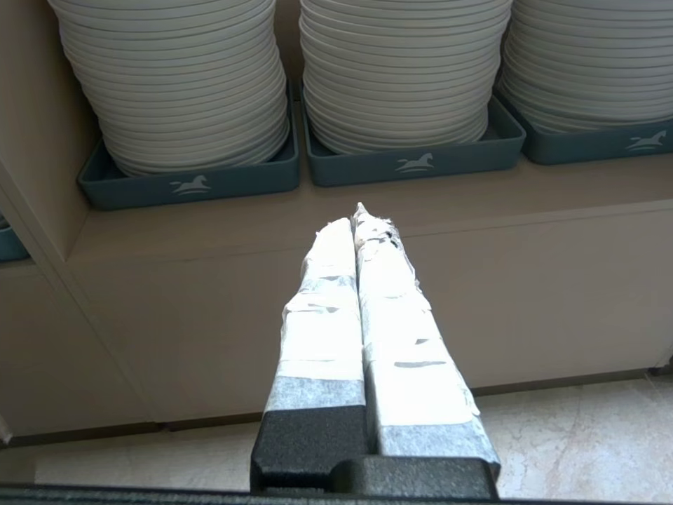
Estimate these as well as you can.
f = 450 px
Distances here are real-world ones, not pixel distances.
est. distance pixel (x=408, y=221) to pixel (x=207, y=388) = 377 mm
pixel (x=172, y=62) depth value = 430 mm
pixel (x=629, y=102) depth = 510 mm
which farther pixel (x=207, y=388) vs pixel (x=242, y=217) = pixel (x=207, y=388)
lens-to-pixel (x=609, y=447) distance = 679 mm
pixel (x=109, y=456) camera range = 702 mm
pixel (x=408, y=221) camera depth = 484 mm
